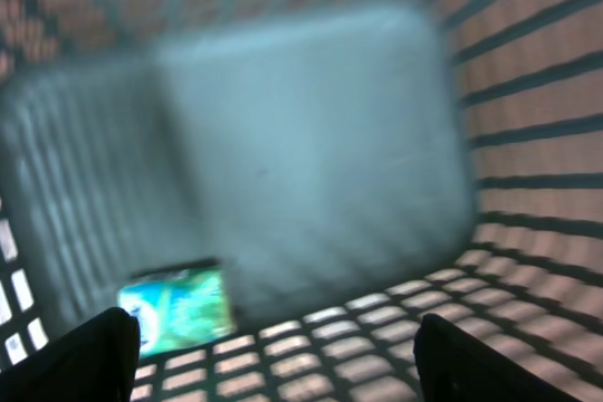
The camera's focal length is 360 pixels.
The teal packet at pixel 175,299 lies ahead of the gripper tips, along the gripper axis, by 13.5 centimetres.
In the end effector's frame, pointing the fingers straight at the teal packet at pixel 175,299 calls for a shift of 7.2 centimetres left and 10.9 centimetres down.
